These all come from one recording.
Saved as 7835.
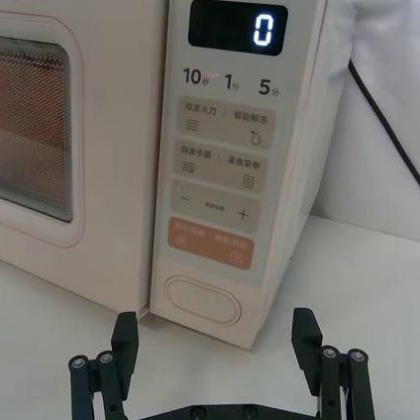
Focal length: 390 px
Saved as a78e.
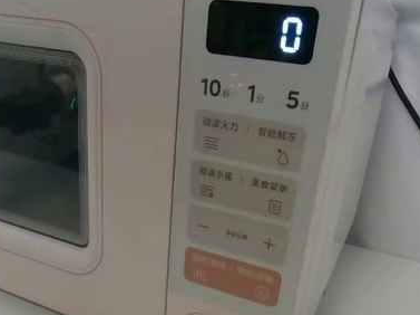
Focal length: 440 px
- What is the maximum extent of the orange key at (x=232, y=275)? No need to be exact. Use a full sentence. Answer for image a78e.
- The estimate for the length of the orange key at (x=232, y=275) is 0.06 m.
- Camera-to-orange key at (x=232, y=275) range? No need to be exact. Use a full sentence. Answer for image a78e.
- Measured from the camera, the orange key at (x=232, y=275) is 0.25 m away.
